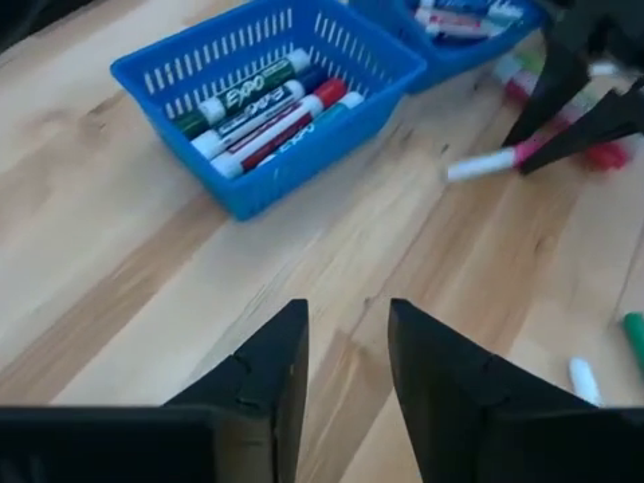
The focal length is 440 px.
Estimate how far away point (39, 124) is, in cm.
28.9
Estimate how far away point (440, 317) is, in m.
0.245
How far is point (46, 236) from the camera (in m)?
0.249
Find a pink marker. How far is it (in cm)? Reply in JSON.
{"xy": [503, 160], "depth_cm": 29.9}
